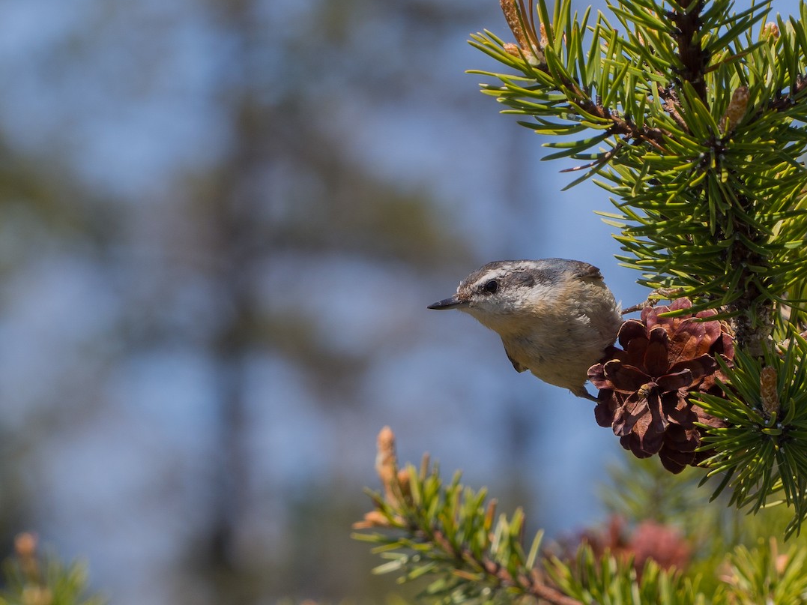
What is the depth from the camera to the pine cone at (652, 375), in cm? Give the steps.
Edges: (677, 299), (677, 473)
Physical size parallel to the image plane ~ 5.8 cm
Apparent size = 473 - 299 = 174 px
Focal length ~ 12280 px
Distance from the camera = focal length * physical size / apparent size = 12280 * 5.8 / 174 = 409.3 cm
